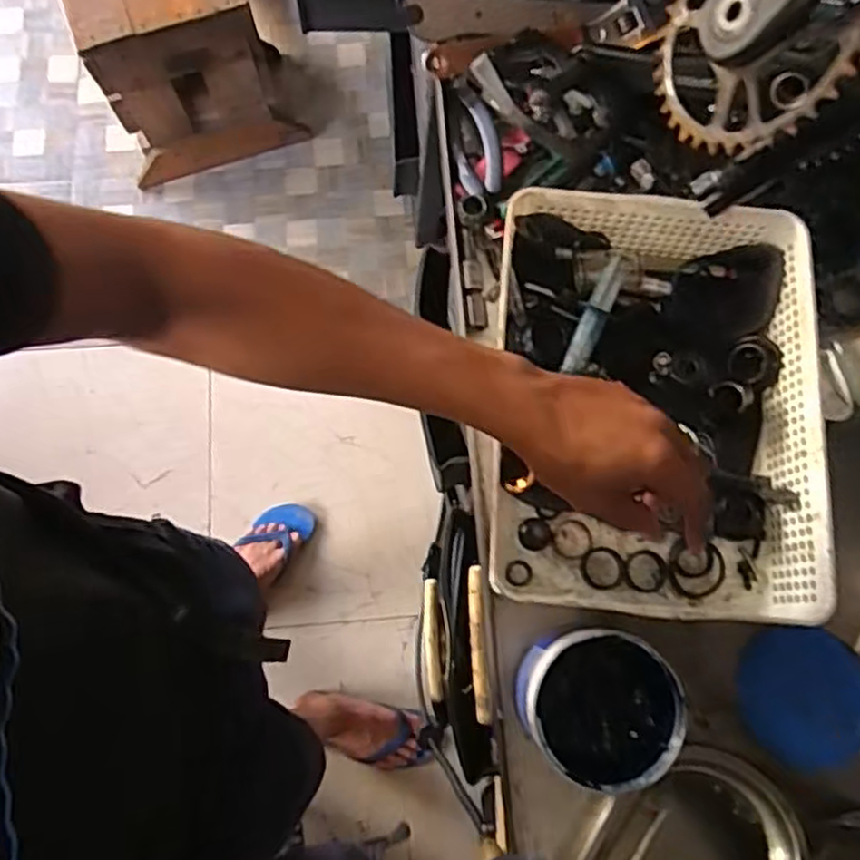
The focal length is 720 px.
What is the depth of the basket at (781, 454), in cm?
58.7
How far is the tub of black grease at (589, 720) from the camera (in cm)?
52.0
